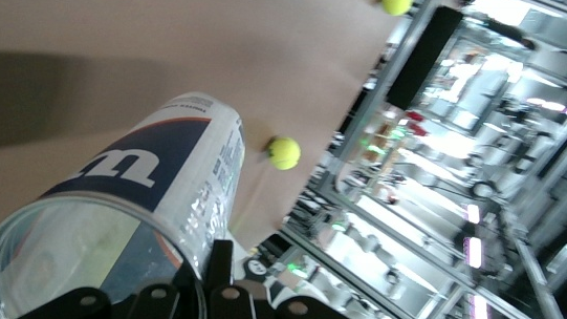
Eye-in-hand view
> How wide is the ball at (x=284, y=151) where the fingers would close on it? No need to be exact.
approx. 7 cm
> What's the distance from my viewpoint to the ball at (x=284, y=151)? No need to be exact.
approx. 84 cm
